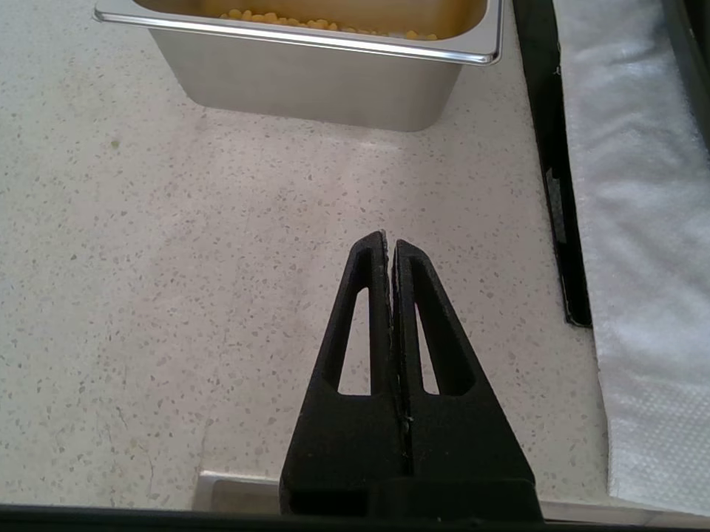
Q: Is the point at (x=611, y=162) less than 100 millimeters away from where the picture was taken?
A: nope
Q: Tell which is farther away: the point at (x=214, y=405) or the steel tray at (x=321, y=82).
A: the steel tray at (x=321, y=82)
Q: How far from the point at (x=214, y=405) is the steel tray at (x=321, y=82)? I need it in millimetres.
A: roughly 207 millimeters
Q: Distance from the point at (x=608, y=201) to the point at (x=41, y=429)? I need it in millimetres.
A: roughly 365 millimeters
